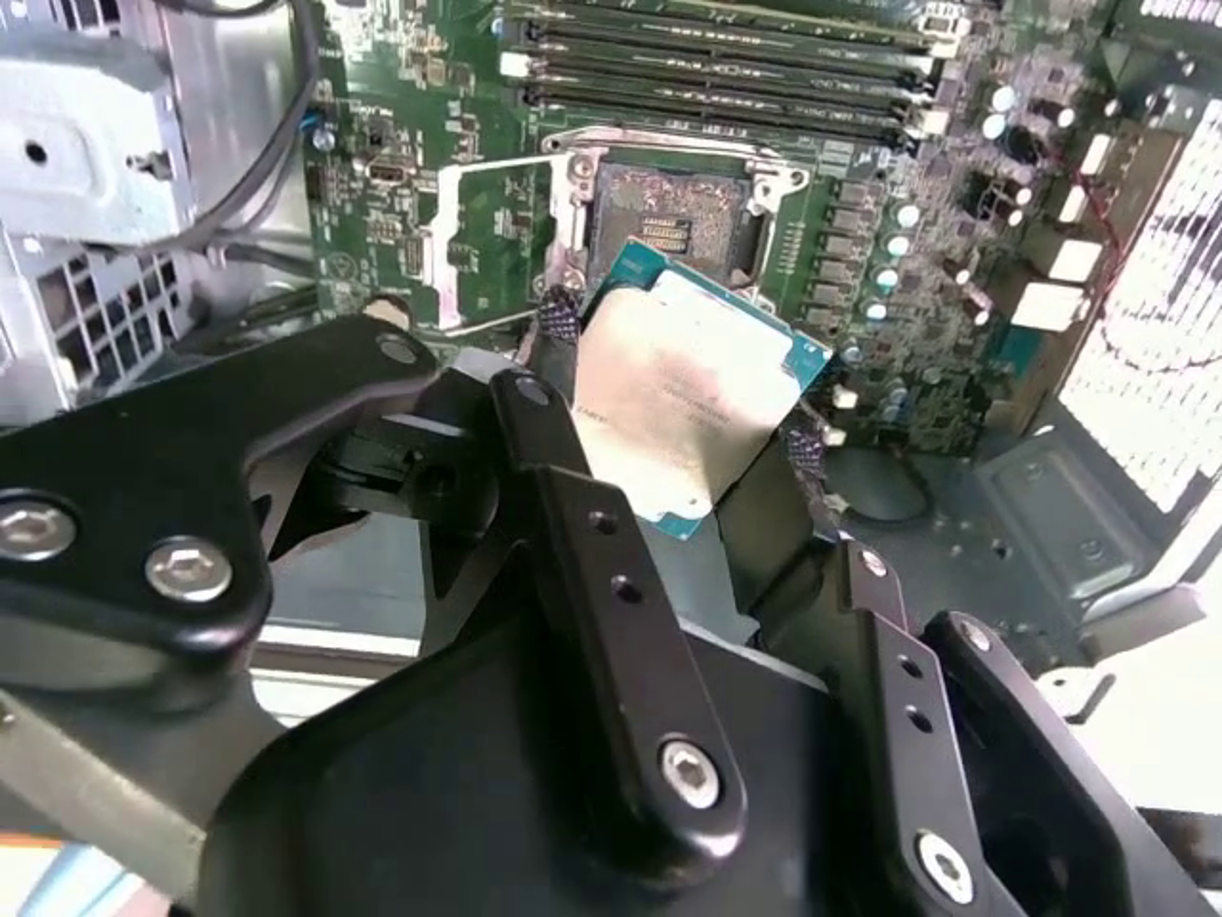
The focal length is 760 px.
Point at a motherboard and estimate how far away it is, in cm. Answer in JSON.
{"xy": [850, 161], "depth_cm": 28.7}
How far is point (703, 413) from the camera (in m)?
0.147
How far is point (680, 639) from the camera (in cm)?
7.6
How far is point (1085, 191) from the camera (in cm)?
27.7
